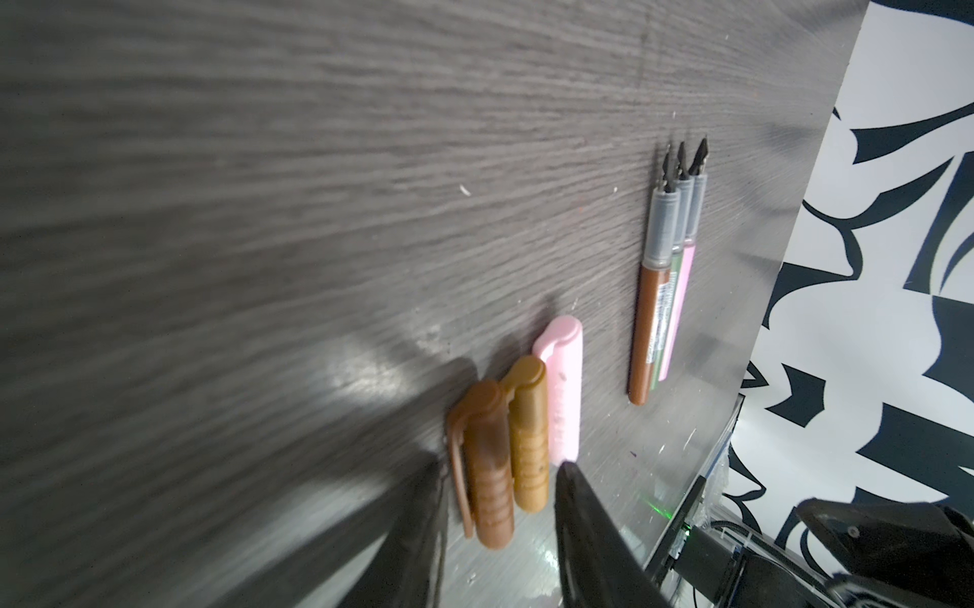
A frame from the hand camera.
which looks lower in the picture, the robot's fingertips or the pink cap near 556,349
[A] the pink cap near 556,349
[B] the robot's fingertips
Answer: B
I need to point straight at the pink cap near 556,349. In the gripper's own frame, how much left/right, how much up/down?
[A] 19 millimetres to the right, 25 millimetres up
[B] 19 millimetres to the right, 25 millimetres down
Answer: A
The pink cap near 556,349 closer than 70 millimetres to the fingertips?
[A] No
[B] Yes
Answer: B
